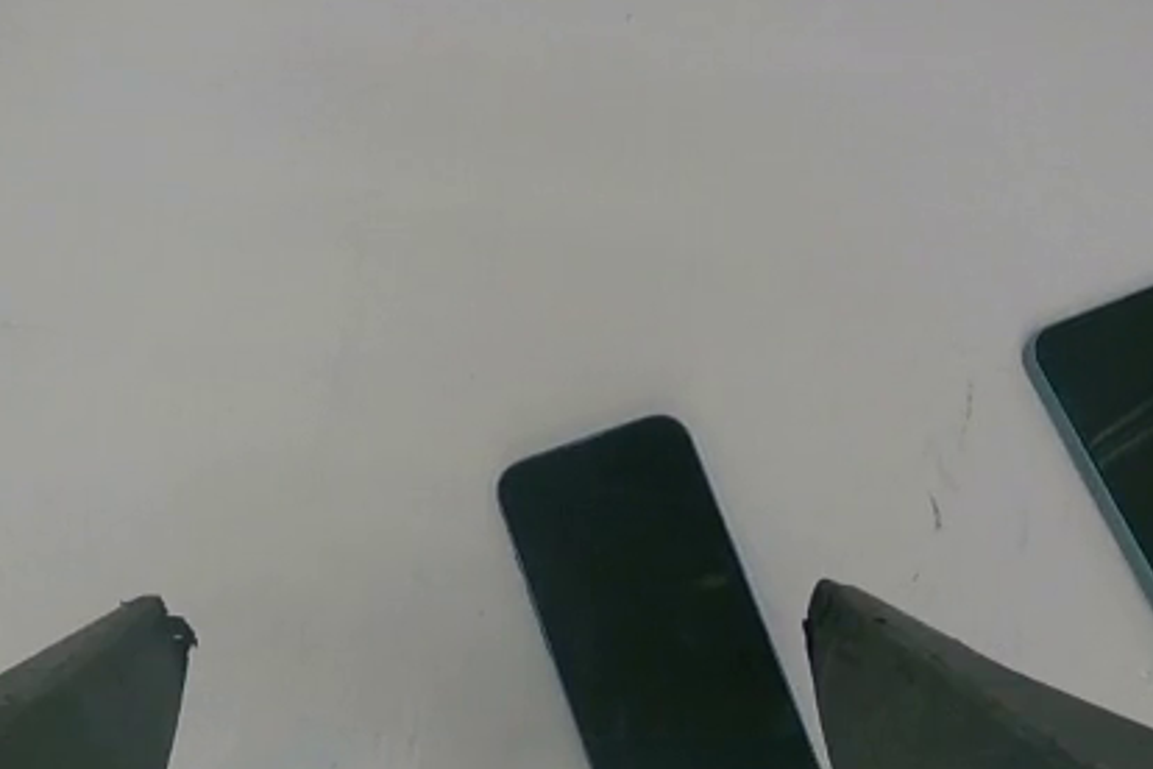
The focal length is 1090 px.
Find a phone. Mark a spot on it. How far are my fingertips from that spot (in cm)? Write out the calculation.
Where the fingertips would meet: pixel (494, 614), depth ≈ 14.9 cm
Phone: pixel (703, 762), depth ≈ 35.5 cm
Ahead = object depth - fingertip depth = 35.5 - 14.9 = 20.6 cm
Right of the fingertips ≈ 6.6 cm
Down from the fingertips ≈ 7.3 cm
Total distance = √(ahead² + right² + down²) = √(20.6² + 6.6² + 7.3²) = 22.8 cm
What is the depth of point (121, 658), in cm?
12.5
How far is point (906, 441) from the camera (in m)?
0.383
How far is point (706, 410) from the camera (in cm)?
39.1
